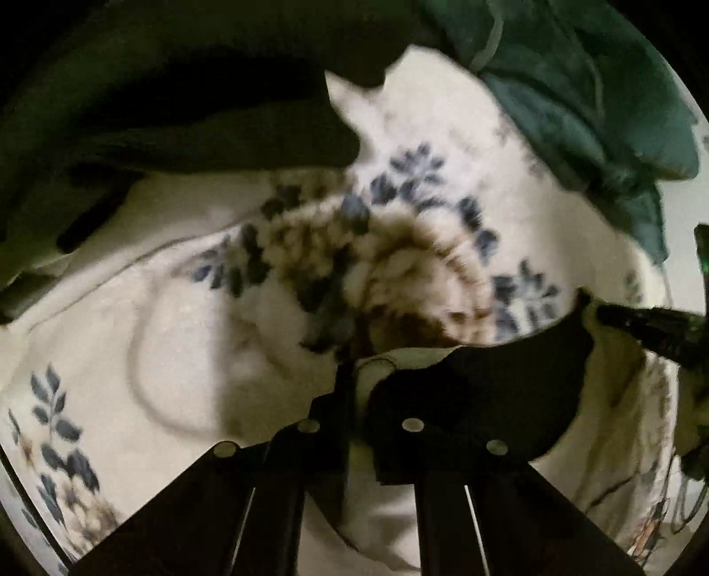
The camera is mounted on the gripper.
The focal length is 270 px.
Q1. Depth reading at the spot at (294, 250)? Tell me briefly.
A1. Estimated at 138 mm.

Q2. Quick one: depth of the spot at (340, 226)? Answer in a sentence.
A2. Its depth is about 146 mm.

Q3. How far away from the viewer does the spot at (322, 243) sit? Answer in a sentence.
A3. That's 142 mm.

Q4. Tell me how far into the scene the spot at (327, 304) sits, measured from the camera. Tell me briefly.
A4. Close to 136 mm.

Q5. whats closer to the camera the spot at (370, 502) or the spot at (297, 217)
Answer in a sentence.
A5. It looks like the spot at (370, 502) is nearer.

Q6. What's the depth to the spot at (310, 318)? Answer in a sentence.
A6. The depth is 132 mm.

